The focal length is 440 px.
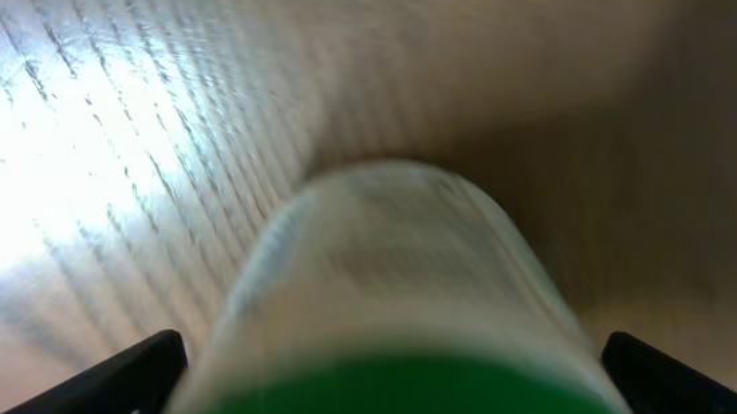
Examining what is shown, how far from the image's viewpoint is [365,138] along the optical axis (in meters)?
0.097

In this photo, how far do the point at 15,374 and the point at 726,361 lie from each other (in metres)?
0.206

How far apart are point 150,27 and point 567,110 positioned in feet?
0.292

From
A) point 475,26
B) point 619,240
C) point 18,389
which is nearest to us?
point 475,26

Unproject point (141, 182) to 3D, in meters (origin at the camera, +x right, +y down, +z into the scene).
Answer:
(-0.052, -0.006, 0.102)

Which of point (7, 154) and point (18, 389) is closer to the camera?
point (7, 154)

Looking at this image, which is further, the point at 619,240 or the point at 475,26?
the point at 619,240

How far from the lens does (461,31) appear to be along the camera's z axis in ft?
0.288

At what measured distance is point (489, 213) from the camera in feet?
0.324

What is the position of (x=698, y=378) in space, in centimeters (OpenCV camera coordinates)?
(5.3, 2.8, 6.7)

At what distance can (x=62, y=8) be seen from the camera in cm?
8.7

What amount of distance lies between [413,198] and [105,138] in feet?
0.224

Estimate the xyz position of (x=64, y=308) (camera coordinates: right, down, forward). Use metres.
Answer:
(-0.079, 0.027, 0.117)

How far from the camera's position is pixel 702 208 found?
104 millimetres

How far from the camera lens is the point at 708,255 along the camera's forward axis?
0.109m

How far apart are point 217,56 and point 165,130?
0.020 metres

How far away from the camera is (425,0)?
0.280 feet

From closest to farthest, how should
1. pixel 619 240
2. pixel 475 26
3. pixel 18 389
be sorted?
pixel 475 26 < pixel 619 240 < pixel 18 389

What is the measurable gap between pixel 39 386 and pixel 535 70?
0.157m

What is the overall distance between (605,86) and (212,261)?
101mm

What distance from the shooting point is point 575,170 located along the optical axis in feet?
0.329

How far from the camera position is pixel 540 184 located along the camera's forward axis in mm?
102
